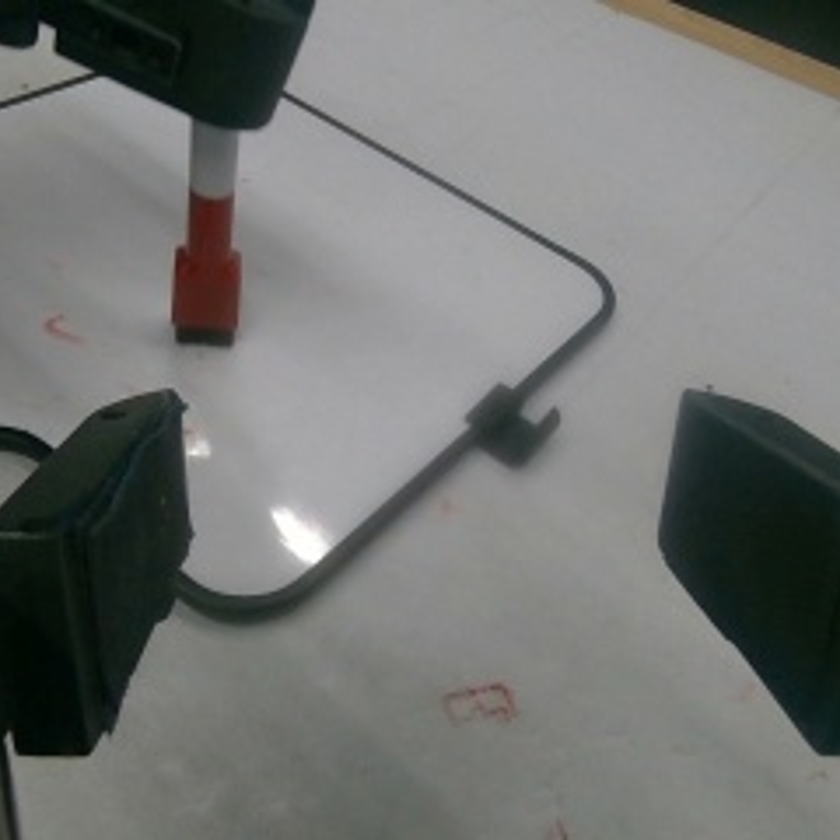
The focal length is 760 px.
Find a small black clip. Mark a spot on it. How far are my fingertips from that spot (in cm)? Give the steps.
Where the fingertips would meet: pixel (426, 464), depth ~ 11.2 cm
Small black clip: pixel (512, 435), depth ~ 19.0 cm
Forward = object depth - fingertip depth = 19.0 - 11.2 = 7.8 cm
Right of the fingertips ~ 2.8 cm
Down from the fingertips ~ -0.2 cm
Straight-line distance = sqrt(forward**2 + right**2 + down**2) = sqrt(7.8**2 + 2.8**2 + (-0.2)**2) = 8.3 cm
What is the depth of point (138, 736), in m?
0.137
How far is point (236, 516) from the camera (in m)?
0.166
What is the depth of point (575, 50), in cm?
35.4
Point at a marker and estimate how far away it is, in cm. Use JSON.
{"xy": [204, 271], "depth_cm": 18.0}
